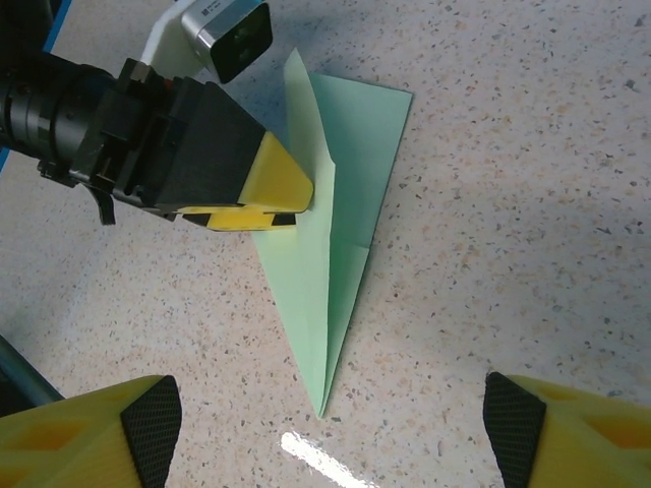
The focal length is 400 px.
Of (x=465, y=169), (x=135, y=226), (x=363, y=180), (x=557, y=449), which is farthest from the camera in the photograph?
(x=135, y=226)

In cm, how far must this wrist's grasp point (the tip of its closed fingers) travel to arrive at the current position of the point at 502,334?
11.5

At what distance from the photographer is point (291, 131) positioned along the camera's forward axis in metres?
0.24

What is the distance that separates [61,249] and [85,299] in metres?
0.09

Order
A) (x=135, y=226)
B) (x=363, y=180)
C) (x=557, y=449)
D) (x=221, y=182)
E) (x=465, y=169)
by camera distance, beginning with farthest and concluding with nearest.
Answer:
(x=135, y=226)
(x=363, y=180)
(x=465, y=169)
(x=221, y=182)
(x=557, y=449)

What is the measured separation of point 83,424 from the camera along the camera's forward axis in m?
0.07

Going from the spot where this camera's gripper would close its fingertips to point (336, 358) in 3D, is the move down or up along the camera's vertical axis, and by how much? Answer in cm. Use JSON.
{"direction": "down", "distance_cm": 2.5}

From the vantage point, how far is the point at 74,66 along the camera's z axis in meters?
0.20

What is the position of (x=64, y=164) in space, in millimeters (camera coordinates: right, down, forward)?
(-135, -43, 203)

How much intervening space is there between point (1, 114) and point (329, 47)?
0.20 m

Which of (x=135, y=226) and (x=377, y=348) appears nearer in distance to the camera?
(x=377, y=348)

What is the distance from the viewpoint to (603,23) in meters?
0.19

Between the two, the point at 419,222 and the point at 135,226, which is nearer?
the point at 419,222

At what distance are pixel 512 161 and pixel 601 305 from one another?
3.04 inches

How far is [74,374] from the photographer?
34.4 centimetres

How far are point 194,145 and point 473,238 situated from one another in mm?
137

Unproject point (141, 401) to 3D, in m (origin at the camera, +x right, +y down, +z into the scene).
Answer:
(-0.036, 0.030, 0.077)

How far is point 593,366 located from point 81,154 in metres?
0.23

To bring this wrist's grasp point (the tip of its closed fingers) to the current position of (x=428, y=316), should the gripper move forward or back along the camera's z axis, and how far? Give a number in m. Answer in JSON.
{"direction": "forward", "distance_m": 0.104}

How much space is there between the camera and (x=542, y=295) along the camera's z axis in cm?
17.3

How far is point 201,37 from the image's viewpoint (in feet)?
0.65

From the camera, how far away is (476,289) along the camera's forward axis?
18.8cm

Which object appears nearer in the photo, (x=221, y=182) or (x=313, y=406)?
(x=221, y=182)

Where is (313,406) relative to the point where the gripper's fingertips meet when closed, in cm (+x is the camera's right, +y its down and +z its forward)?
(-0.9, 5.2, 12.4)

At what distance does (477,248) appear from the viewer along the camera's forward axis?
0.632 feet

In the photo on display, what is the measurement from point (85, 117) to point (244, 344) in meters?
0.15

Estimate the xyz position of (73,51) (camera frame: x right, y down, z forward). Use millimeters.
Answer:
(-348, -270, 541)
